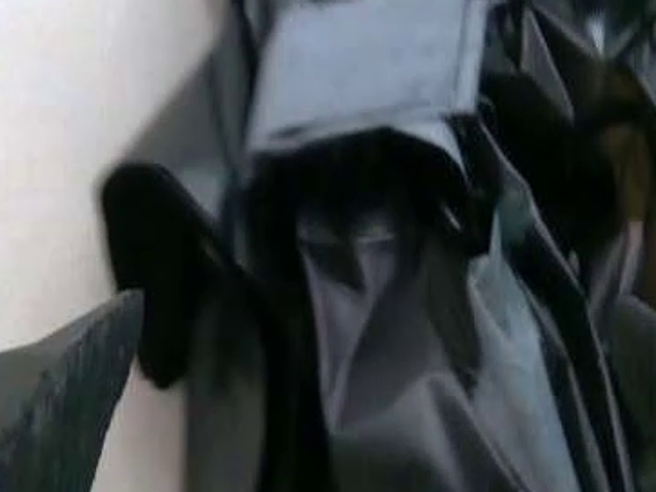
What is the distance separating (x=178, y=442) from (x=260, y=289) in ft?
0.412

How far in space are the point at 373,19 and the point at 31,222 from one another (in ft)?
0.573

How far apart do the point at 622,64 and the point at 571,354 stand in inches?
3.29

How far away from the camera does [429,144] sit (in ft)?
0.714

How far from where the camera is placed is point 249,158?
255 mm

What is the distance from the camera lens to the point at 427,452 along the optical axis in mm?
200

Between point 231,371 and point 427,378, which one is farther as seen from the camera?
point 231,371

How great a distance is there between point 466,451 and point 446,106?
0.094 meters

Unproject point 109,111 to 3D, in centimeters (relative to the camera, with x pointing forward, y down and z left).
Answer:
(30.3, -5.1, 11.0)

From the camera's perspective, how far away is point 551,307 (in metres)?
0.219

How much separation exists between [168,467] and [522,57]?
0.813ft

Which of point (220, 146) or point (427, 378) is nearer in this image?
point (427, 378)

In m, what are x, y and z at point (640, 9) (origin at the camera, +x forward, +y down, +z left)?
(0.230, -0.067, -0.120)

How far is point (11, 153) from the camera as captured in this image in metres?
0.276

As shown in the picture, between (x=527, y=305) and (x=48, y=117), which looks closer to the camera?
(x=527, y=305)

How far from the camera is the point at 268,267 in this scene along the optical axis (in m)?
0.258

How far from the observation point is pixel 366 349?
0.725 feet

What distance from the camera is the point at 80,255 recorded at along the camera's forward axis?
0.297 meters

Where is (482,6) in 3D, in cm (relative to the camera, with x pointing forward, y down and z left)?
(23.8, -7.0, -6.1)

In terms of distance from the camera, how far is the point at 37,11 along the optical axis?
281 mm

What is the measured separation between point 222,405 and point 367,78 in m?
0.150
